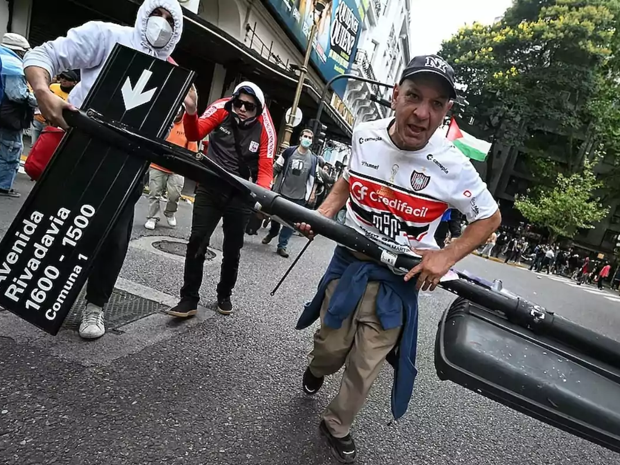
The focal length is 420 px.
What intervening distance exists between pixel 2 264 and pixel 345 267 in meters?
1.68

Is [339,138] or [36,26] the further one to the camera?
[339,138]

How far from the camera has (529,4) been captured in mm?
33705

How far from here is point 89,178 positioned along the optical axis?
201 centimetres

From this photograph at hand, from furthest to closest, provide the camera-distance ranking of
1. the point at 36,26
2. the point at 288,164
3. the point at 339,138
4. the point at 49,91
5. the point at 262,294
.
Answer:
1. the point at 339,138
2. the point at 36,26
3. the point at 288,164
4. the point at 262,294
5. the point at 49,91

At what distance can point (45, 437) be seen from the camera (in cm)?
179

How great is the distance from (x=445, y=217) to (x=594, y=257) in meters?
48.4

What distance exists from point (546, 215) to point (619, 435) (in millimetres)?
31909

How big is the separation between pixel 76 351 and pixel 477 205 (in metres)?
2.37

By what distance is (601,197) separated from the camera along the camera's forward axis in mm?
34573

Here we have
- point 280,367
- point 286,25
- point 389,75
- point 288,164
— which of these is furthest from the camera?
point 389,75

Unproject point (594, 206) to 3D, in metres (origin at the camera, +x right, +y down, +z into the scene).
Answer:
(19.14, -1.78, 28.40)

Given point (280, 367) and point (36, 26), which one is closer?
point (280, 367)

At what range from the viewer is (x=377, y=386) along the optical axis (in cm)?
331

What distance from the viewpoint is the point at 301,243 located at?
9165 mm

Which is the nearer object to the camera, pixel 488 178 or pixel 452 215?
pixel 452 215

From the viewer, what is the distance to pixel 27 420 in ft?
6.12

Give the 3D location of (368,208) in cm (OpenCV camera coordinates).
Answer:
(31, -13, 225)

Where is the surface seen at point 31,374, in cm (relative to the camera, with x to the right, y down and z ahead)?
(-143, 73, 218)

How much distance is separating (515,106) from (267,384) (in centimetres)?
3613

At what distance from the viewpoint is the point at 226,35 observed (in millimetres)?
10442

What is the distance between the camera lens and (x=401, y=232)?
85.9 inches

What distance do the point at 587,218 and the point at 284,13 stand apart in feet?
80.5
